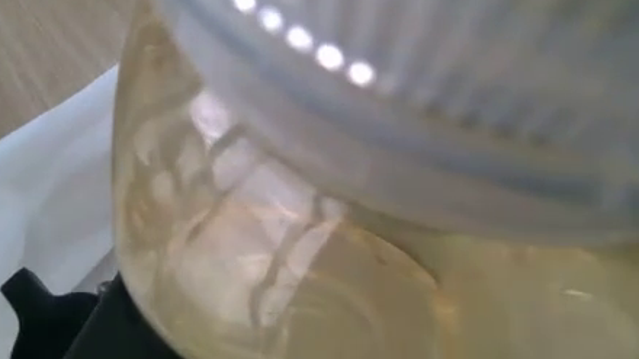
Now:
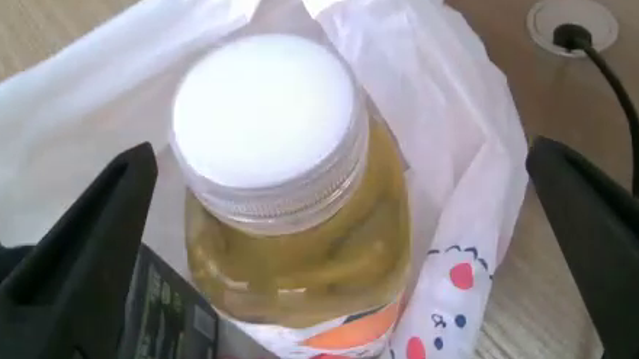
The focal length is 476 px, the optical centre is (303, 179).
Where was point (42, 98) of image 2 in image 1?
[72, 126]
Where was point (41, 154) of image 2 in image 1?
[71, 183]
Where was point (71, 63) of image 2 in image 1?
[100, 90]
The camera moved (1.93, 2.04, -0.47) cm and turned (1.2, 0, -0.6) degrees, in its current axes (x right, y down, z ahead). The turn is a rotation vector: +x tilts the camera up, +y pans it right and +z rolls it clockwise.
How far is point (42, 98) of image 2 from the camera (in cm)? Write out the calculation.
In image 1: (72, 126)
Lens distortion: small
Corrected for the turn = (72, 126) rotated by (-1.2, 0, 0.6) degrees = (73, 134)
Disparity in y = 134 − 98 = 36 px
Pixels from centre = 134 − 179 = -45 px
Depth = (focal length × move down − pixels from centre × move ahead) / disparity = (476 × 2.04 − (-45) × (-0.47)) / 36 = (971.04 − 21.15) / 36 = 949.89 / 36 = 26.4 cm
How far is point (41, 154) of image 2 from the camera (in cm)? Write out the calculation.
In image 1: (71, 183)
Lens distortion: small
Corrected for the turn = (71, 183) rotated by (-1.2, 0, 0.6) degrees = (71, 191)
Disparity in y = 191 − 154 = 37 px
Pixels from centre = 191 − 179 = 12 px
Depth = (focal length × move down − pixels from centre × move ahead) / disparity = (476 × 2.04 − 12 × (-0.47)) / 37 = (971.04 − (-5.64)) / 37 = 976.68 / 37 = 26.4 cm
